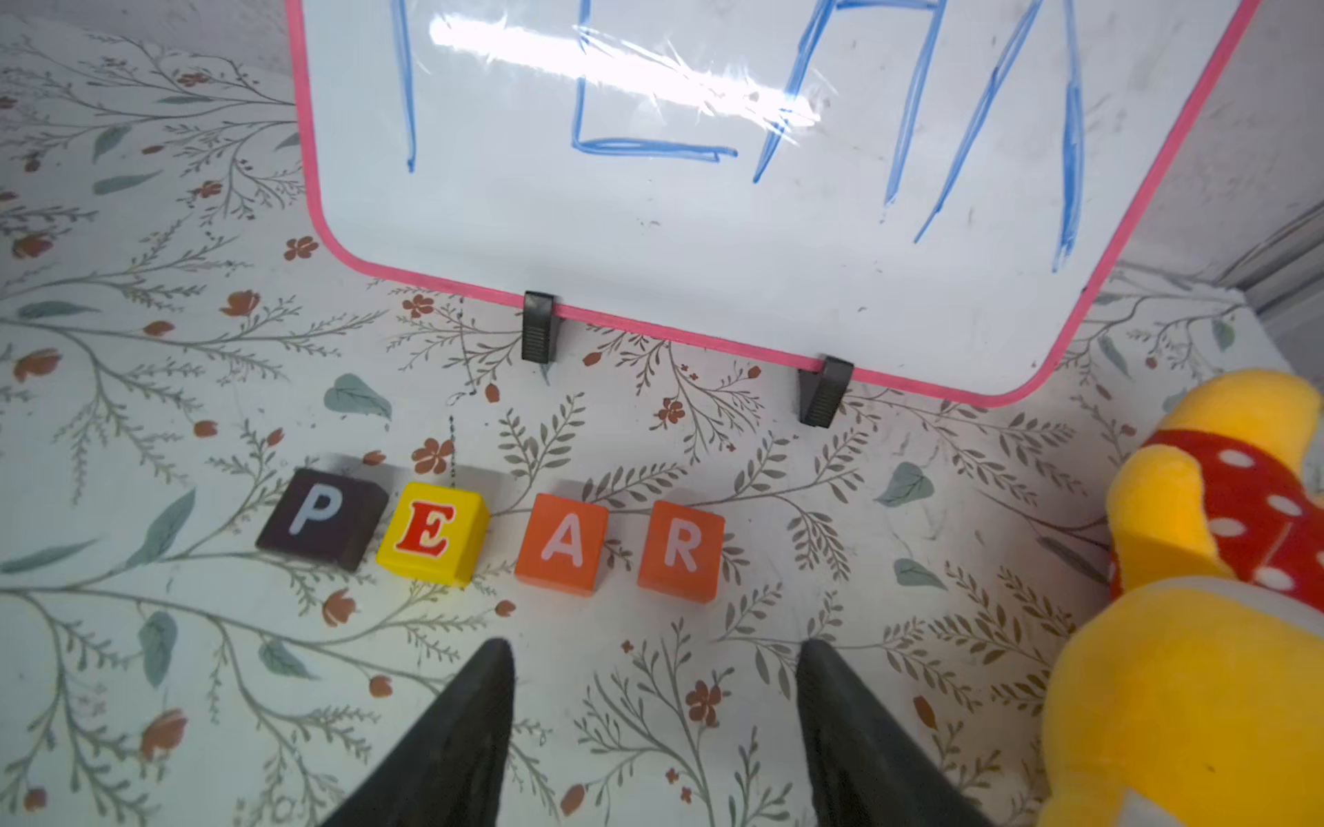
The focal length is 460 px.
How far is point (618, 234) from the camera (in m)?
0.204
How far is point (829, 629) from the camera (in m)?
0.188
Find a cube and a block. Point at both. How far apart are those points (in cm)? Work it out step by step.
Cube: at (567, 526), depth ≈ 18.1 cm
Block: at (319, 526), depth ≈ 16.9 cm
Gap in the image plane ≈ 8.9 cm
Depth gap = 18.1 − 16.9 = 1.2 cm
Straight-line distance = √(gap in the image plane² + depth gap²) = √(8.9² + 1.2²) = 9.0 cm
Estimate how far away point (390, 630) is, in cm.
17.0
